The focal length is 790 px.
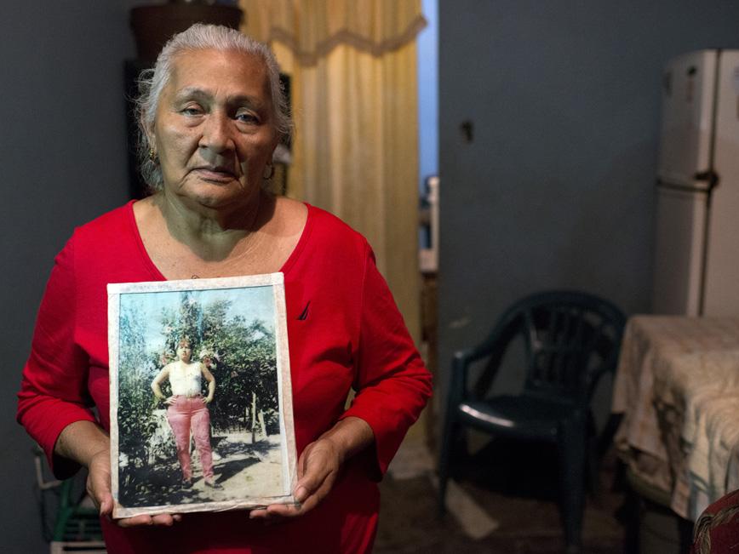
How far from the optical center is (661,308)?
3.25m

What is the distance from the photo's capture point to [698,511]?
6.28 ft

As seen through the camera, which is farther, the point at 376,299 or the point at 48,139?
the point at 48,139

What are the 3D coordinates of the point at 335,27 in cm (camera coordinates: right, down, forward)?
(-15, -106, 337)

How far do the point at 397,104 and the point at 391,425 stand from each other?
2.44 metres

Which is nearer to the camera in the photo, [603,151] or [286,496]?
[286,496]

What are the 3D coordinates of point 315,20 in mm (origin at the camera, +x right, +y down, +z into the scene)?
(-229, -1087, 3361)

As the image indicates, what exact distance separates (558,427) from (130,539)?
1996mm

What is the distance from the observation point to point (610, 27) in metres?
3.23

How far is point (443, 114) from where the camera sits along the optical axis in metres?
3.27

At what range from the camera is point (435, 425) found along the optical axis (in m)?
3.67

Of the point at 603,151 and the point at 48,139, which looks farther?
the point at 603,151

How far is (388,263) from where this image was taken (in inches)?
142

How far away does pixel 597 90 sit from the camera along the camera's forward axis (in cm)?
327

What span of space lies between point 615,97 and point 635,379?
127cm

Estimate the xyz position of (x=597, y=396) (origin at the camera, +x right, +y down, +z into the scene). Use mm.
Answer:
(1001, 524, 3477)

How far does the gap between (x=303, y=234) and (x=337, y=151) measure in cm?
232

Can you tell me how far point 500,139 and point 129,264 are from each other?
240cm

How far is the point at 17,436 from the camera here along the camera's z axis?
2.05 metres

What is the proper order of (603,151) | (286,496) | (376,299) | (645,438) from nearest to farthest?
(286,496) → (376,299) → (645,438) → (603,151)

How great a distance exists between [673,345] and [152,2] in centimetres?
234

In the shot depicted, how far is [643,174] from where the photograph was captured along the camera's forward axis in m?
3.34

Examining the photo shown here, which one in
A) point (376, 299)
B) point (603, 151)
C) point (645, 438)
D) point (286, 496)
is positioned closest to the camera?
point (286, 496)
